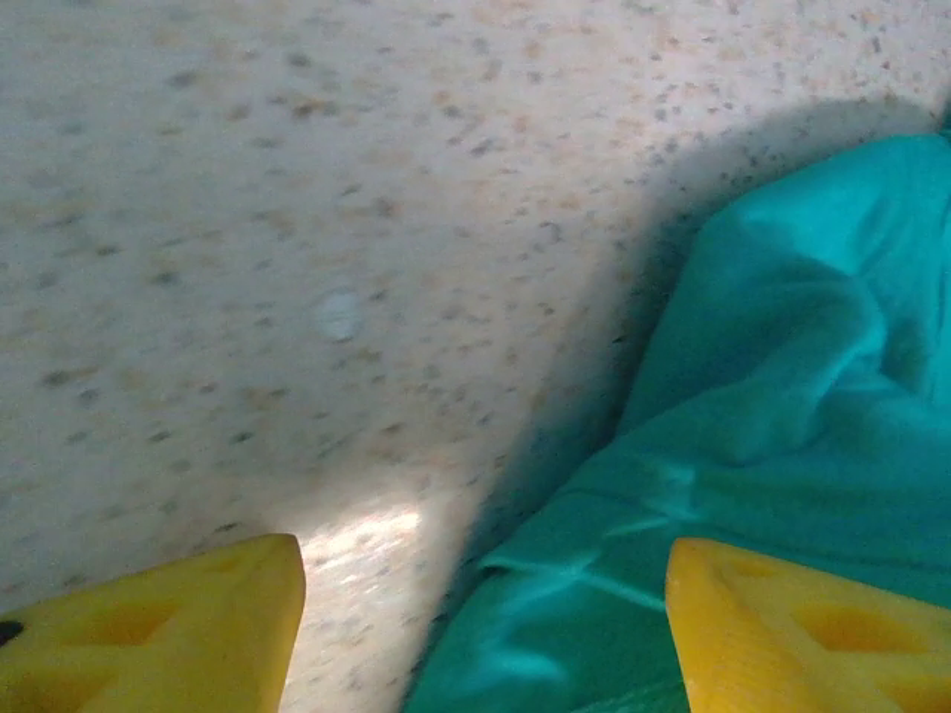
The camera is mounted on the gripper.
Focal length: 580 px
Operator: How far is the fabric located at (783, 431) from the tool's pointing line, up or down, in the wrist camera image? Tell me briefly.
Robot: A correction of 1.6 cm up.
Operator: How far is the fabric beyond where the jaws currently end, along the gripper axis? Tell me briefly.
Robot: Approx. 1.6 cm.
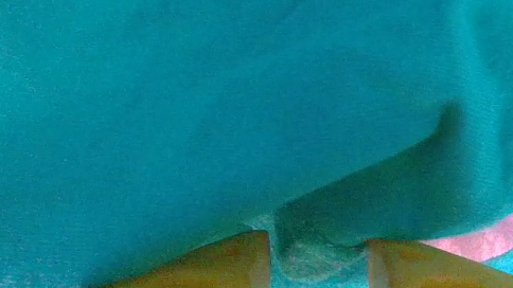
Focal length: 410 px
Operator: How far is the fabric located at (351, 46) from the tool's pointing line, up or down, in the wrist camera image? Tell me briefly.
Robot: A correction of 4.7 cm up.
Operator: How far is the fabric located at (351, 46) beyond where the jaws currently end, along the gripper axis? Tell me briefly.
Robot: Approx. 0.8 cm.
